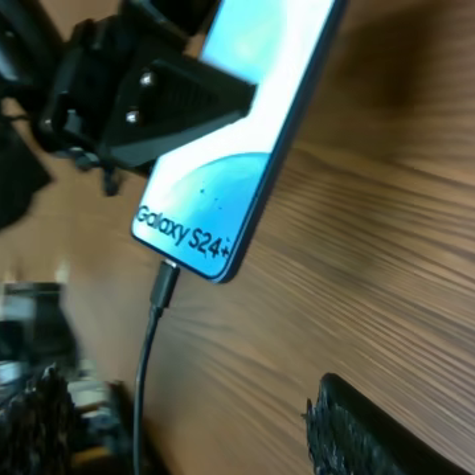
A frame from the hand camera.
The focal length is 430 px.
How far sideways, vertically and forward or back is the phone at x=271, y=35 from the tool tip?
[A] left 30 mm / up 73 mm / forward 126 mm [B] right 30 mm / down 73 mm / forward 126 mm [C] left 30 mm / down 73 mm / forward 126 mm [D] right 30 mm / up 73 mm / forward 126 mm
[D] right 30 mm / up 73 mm / forward 126 mm
